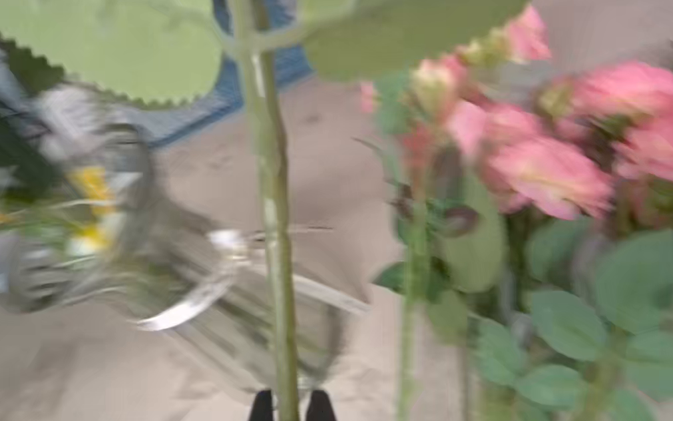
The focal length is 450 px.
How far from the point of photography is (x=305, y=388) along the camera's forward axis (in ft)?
1.230

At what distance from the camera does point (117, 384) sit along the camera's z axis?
1.708ft

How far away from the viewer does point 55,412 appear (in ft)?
1.751

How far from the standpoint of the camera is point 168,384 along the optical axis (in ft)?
1.610

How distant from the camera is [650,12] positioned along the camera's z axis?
0.449 meters

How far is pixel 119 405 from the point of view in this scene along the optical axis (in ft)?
1.638

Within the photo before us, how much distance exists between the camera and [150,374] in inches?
20.00

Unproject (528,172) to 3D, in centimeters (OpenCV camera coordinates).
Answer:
(10.4, -2.0, 25.1)

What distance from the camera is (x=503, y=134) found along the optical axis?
0.840 ft

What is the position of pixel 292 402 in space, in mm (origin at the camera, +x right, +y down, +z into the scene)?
(-9, 33, 88)

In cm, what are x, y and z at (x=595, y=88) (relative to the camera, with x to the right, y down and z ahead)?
(15.8, -7.1, 28.0)

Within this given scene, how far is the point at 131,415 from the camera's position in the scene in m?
0.485
